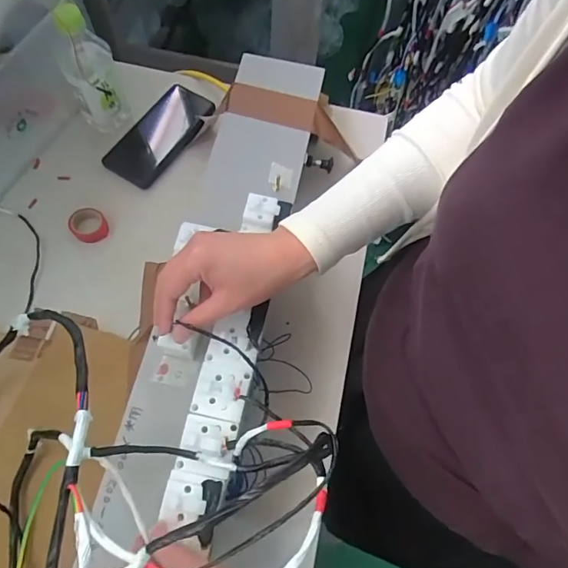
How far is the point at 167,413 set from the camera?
422 millimetres

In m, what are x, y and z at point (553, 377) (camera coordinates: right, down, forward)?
(0.127, 0.044, 0.216)

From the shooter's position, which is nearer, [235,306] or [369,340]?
[235,306]

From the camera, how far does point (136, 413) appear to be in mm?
416

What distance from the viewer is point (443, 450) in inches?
13.78

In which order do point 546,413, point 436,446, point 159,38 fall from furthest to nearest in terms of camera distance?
point 159,38
point 436,446
point 546,413

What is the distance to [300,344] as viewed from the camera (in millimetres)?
532

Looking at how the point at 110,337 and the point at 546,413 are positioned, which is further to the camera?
the point at 110,337

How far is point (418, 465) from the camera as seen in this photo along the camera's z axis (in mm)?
389

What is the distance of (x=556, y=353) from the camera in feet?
0.700

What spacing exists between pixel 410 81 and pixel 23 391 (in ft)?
2.900

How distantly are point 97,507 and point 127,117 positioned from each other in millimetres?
503

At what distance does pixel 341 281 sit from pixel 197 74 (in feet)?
1.270

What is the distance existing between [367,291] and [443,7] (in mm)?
616

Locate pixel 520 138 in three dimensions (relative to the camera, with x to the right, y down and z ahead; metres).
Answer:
(0.121, -0.075, 0.233)

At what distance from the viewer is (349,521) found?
0.470m

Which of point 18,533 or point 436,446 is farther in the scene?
point 18,533

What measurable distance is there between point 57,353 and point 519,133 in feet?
1.586

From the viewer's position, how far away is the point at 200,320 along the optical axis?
1.247 ft

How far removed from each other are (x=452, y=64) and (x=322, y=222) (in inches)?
29.10

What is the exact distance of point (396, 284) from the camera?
45.1 centimetres

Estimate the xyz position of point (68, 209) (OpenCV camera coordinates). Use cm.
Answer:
(-28.2, -9.8, 57.1)

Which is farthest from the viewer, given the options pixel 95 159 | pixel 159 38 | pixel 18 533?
pixel 159 38
